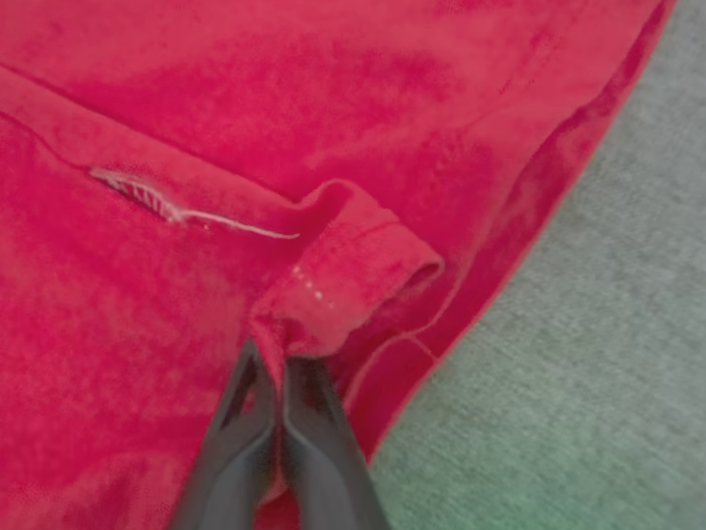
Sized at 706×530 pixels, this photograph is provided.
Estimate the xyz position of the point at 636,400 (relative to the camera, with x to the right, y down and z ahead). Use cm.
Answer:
(5.3, 2.6, 10.5)

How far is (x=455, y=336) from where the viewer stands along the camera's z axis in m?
0.10

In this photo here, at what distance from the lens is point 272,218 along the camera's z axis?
3.91 inches

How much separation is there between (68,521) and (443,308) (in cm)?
8.3

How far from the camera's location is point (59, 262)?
0.10m

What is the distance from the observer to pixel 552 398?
0.10 m

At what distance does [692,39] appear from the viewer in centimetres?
12.4

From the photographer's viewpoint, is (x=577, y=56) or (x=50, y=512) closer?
(x=50, y=512)

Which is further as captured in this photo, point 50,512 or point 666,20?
point 666,20

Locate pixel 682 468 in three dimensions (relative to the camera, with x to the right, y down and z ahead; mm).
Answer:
(60, 38, 103)

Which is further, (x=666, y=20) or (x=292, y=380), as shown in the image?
(x=666, y=20)

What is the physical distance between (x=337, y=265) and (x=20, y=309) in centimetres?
6.8

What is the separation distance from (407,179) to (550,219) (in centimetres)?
3.0

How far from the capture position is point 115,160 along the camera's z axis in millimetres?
101

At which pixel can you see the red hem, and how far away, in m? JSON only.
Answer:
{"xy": [343, 278], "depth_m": 0.091}

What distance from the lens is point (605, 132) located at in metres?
0.11

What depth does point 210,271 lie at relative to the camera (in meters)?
0.10

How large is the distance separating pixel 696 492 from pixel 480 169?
72mm
